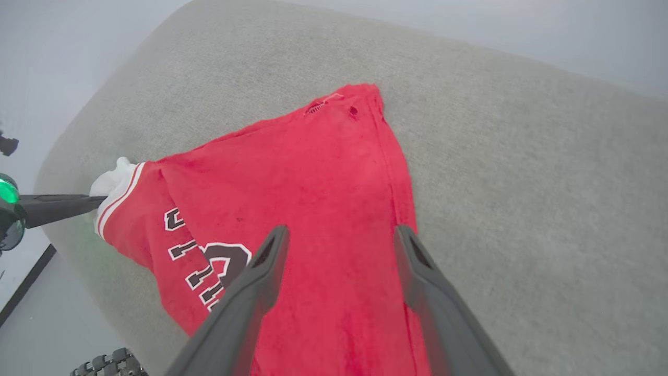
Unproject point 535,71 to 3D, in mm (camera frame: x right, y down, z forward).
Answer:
(214, -120, 267)

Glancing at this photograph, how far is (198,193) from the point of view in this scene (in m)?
0.253

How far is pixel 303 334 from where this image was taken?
0.192m

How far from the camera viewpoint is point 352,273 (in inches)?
8.01

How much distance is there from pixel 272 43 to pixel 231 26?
0.353 ft

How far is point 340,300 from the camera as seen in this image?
19.8 cm

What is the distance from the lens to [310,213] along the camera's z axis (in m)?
0.230

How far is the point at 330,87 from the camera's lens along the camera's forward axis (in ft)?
0.992

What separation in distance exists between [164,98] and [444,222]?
0.405 meters

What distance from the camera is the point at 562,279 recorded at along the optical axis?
7.25 inches

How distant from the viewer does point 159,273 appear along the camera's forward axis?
0.741 ft

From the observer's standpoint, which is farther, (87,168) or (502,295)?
(87,168)

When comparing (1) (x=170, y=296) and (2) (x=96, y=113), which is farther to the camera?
(2) (x=96, y=113)

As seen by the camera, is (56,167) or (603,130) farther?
(56,167)

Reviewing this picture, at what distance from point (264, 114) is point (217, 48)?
0.180 m

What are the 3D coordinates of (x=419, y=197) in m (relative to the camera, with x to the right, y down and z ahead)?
(0.076, 0.011, 0.227)

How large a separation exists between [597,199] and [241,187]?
0.307 metres

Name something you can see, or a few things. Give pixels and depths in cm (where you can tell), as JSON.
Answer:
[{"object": "black ridged wheel", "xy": [104, 363]}, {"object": "garment", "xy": [313, 177], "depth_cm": 24.2}]
